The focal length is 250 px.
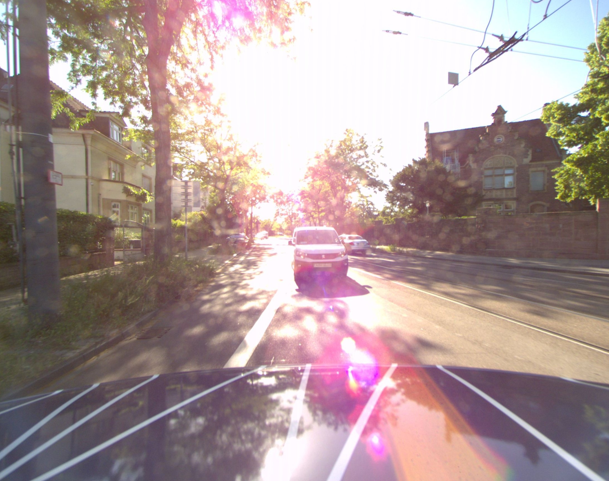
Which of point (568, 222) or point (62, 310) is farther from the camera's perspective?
point (568, 222)

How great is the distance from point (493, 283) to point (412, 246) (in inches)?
550

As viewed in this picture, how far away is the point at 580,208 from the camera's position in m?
56.6

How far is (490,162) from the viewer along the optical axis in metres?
33.1

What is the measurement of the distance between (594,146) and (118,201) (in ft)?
99.2

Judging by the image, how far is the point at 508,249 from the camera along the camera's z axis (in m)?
13.3

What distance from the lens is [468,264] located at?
12.6 meters

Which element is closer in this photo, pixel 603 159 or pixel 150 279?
pixel 150 279

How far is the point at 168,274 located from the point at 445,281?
8.53 metres

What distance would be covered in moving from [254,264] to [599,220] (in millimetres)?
16112

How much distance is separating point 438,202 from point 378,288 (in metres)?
24.3

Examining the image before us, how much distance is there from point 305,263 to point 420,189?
23.5 meters

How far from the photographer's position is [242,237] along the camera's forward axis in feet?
81.6

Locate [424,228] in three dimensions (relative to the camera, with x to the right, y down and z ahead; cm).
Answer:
(946, -95, 1986)

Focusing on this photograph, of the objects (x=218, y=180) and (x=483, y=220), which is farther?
(x=218, y=180)

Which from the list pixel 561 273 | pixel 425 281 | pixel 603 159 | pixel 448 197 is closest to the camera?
pixel 425 281

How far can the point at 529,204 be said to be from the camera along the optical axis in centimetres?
3163

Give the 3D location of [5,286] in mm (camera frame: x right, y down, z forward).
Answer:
(-7430, 1138, 6462)

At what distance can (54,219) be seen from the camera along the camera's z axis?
799cm

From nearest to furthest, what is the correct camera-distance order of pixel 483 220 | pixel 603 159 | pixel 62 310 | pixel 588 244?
1. pixel 62 310
2. pixel 588 244
3. pixel 483 220
4. pixel 603 159

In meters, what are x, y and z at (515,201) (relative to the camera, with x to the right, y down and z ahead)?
(27.17, -5.03, 32.12)

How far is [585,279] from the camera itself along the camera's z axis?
8.58 meters

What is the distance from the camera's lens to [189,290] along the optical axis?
252 inches
